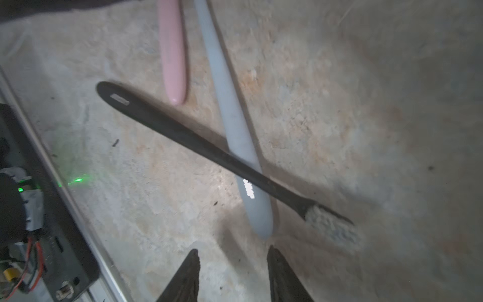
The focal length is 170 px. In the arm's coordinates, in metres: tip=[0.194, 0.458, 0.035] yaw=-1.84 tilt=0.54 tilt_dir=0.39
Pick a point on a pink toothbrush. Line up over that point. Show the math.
Pink toothbrush: at (171, 45)
Where the gripper would land: (242, 244)
Gap right in the picture ~ -0.044 m
Gap up in the picture ~ 0.117 m
Picture right, in the arm's axes = (cos(yaw), sin(yaw)) = (cos(-1.84), sin(-1.84)) = (-0.266, -0.964)
Picture up, in the arm's axes = (-sin(yaw), cos(yaw)) = (0.964, -0.266)
Move = gap right * picture right + gap up * picture up = -0.044 * (-0.266, -0.964) + 0.117 * (0.964, -0.266) = (0.124, 0.011) m
New position = tip + move = (0.194, 0.458) + (0.124, 0.011) = (0.318, 0.469) m
Distance to move = sqrt(0.124**2 + 0.011**2) = 0.124 m
Lined up before the move (within 0.02 m)? 0.124 >= 0.02, so no
